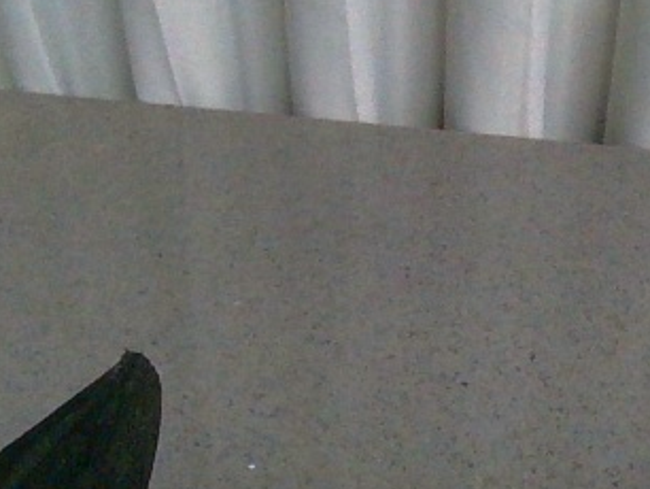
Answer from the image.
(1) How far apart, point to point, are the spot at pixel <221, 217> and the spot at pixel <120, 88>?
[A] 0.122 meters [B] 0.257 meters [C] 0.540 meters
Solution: B
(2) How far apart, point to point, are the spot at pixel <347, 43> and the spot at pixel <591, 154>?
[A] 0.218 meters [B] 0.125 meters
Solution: A
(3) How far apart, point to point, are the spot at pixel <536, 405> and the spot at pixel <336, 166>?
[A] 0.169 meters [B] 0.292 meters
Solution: B
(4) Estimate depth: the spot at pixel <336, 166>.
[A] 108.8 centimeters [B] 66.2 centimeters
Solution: B
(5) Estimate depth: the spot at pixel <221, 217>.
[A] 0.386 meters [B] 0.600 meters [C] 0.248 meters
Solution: B
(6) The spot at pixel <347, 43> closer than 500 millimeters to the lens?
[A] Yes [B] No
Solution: B
